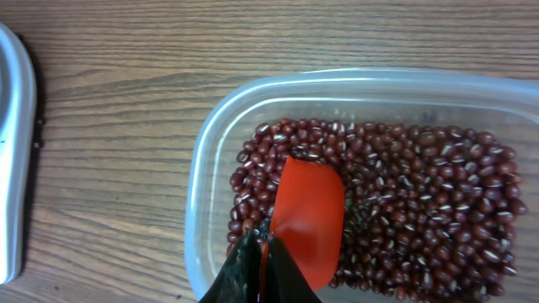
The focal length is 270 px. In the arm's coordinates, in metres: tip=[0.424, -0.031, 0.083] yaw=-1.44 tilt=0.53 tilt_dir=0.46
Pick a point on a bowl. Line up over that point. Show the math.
Bowl: at (422, 97)
Spot straight below the gripper: (293, 212)
Offset right in the image ≈ 0.060 m
Offset up in the image ≈ 0.058 m
Image right, in the arm's axes = (cos(yaw), sin(yaw)) = (cos(-1.44), sin(-1.44)) = (0.130, -0.991)
Image up, in the arm's axes = (-sin(yaw), cos(yaw)) = (0.991, 0.130)
Move = offset right × image right + offset up × image up = 0.060 × (0.130, -0.991) + 0.058 × (0.991, 0.130) = (0.065, -0.052) m
Goal = tip + move = (0.424, -0.031) + (0.065, -0.052) = (0.489, -0.083) m
Distance to move = √(0.065² + (-0.052)²) = 0.083 m
Lined up before moving (within 0.02 m)? 0.083 ≥ 0.02, so no
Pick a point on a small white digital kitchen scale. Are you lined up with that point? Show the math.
Small white digital kitchen scale: at (18, 78)
Spot straight below the gripper: (293, 212)
Offset right in the image ≈ -0.216 m
Offset up in the image ≈ 0.099 m
Image right, in the arm's axes = (cos(yaw), sin(yaw)) = (cos(-1.44), sin(-1.44)) = (0.130, -0.991)
Image up, in the arm's axes = (-sin(yaw), cos(yaw)) = (0.991, 0.130)
Move = offset right × image right + offset up × image up = -0.216 × (0.130, -0.991) + 0.099 × (0.991, 0.130) = (0.070, 0.227) m
Goal = tip + move = (0.424, -0.031) + (0.070, 0.227) = (0.494, 0.196) m
Distance to move = √(0.070² + 0.227²) = 0.238 m
Lined up (within 0.02 m)? 0.238 ≥ 0.02, so no
